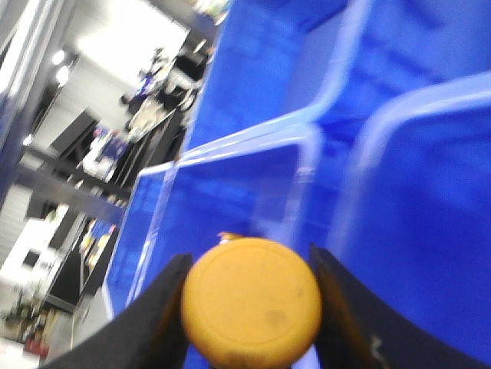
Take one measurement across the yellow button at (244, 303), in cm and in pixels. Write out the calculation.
Real span ≈ 3.5 cm
Opposite edges: (182, 303), (320, 303)
Apparent span = 320 - 182 = 138 px
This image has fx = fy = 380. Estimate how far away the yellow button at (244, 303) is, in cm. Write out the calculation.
Depth = focal length × real span / apparent span = 380 × 3.5 / 138 = 9.6 cm
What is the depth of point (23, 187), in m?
1.00
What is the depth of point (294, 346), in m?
0.09
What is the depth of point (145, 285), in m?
0.61
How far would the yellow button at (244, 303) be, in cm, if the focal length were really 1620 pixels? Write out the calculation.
Depth = focal length × real span / apparent span = 1620 × 3.5 / 138 = 41.1 cm
